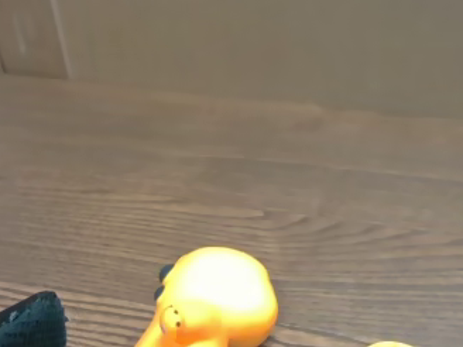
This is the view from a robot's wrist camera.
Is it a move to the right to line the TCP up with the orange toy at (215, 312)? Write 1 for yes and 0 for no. 0
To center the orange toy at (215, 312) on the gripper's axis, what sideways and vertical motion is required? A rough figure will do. Left by 2 in; down by 4 in.
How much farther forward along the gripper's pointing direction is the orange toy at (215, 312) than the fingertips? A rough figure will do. 4 in.
